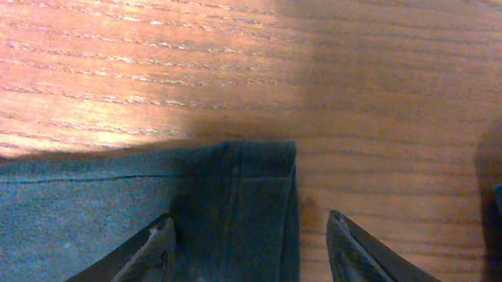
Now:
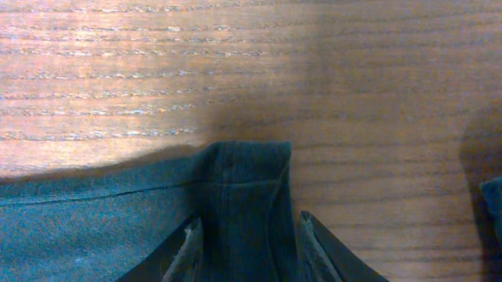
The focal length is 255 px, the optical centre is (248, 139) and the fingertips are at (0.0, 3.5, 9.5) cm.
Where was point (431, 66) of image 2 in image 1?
[455, 74]
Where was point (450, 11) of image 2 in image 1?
[478, 26]
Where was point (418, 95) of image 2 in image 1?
[442, 100]
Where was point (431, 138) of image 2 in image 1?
[450, 141]
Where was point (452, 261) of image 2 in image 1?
[458, 258]
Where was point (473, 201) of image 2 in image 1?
[482, 203]
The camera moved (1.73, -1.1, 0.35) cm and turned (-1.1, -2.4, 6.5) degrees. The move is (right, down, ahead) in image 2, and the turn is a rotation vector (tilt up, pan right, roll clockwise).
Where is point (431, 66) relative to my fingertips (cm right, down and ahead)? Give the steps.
Match in image 1: (455, 74)
Lens distortion: small
Corrected for the turn = (455, 74) rotated by (1.1, 2.4, -6.5) degrees = (465, 42)
Disparity in x = 465 − 431 = 34 px
Pixels from centre = 465 − 248 = 217 px
Depth = (focal length × move right − pixels from centre × move ahead) ÷ disparity = (255 × 1.73 − 217 × 0.35) ÷ 34 = (441.15 − 75.95) ÷ 34 = 365.2 ÷ 34 = 10.7 cm
Right of the camera = (x − centre x) × depth ÷ focal length = (431 − 248) × 10.7 ÷ 255 = 7.7 cm
Down from the camera = (y − centre y) × depth ÷ focal length = (66 − 139) × 10.7 ÷ 255 = -3.1 cm
From the fingertips = (right, down, depth) − fingertips = (7.7, -3.1, 10.7) − (0.0, 3.5, 9.5) = (7.7, -6.6, 1.2) cm
Between the fingers? no
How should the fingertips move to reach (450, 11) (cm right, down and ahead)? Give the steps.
Match in image 1: (478, 26)
Lens distortion: small
Corrected for the turn = (478, 26) rotated by (1.1, 2.4, -6.5) degrees = (485, -12)
Disparity in x = 485 − 450 = 35 px
Pixels from centre = 485 − 248 = 237 px
Depth = (focal length × move right − pixels from centre × move ahead) ÷ disparity = (255 × 1.73 − 237 × 0.35) ÷ 35 = (441.15 − 82.95) ÷ 35 = 358.2 ÷ 35 = 10.2 cm
Right of the camera = (x − centre x) × depth ÷ focal length = (450 − 248) × 10.2 ÷ 255 = 8.1 cm
Down from the camera = (y − centre y) × depth ÷ focal length = (11 − 139) × 10.2 ÷ 255 = -5.1 cm
From the fingertips = (right, down, depth) − fingertips = (8.1, -5.1, 10.2) − (0.0, 3.5, 9.5) = (8.1, -8.6, 0.7) cm
Between the fingers? no
